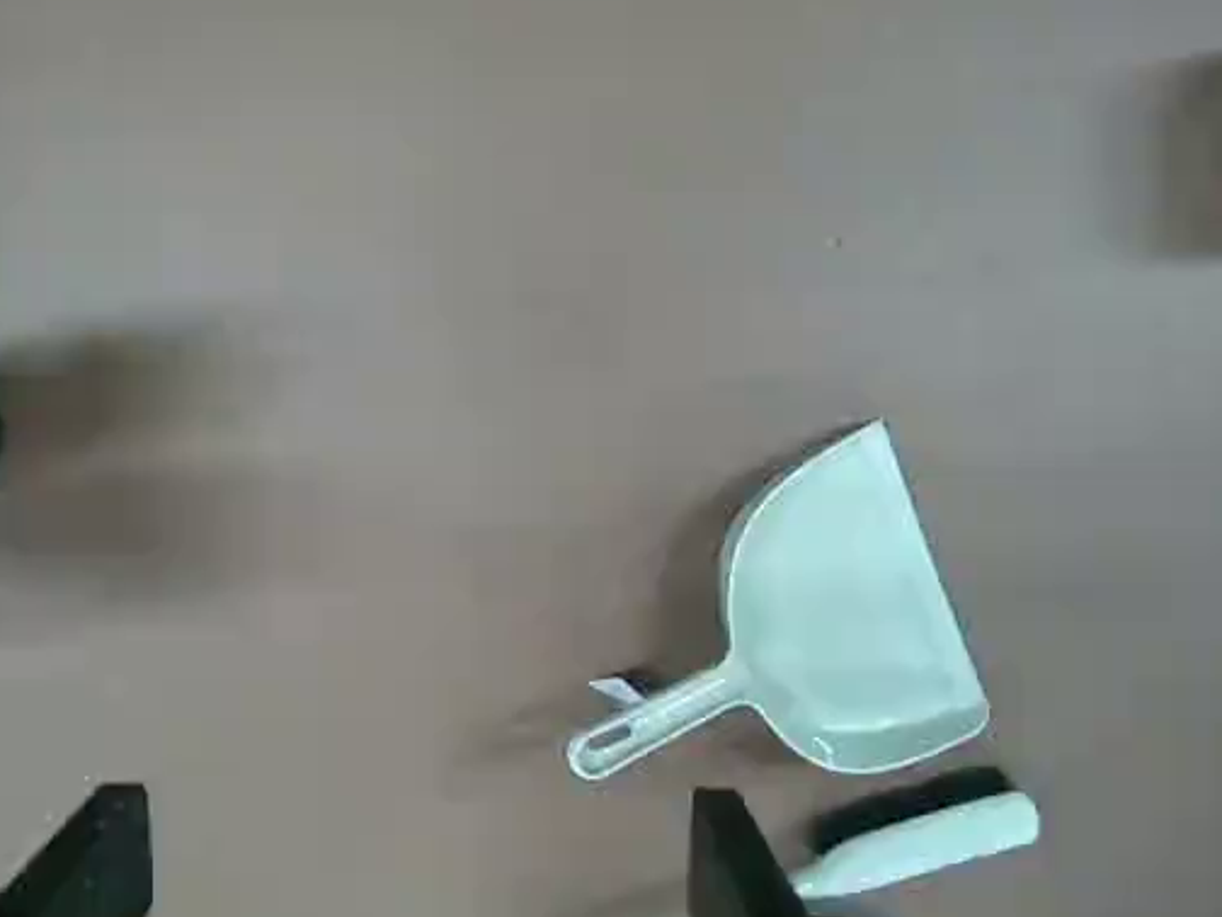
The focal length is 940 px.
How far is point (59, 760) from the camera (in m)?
0.685
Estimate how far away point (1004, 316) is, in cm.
64.8
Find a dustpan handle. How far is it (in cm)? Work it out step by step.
Position in the image: (631, 733)
Edges: (570, 767), (741, 675)
Size in the image = sqrt((741 - 570)^2 + (767 - 675)^2) = 194 px
True size ≈ 13.2 cm
Distance = focal length * true size / size in the image = 940 * 13.2 / 194 = 64.0 cm
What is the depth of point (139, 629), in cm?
67.6
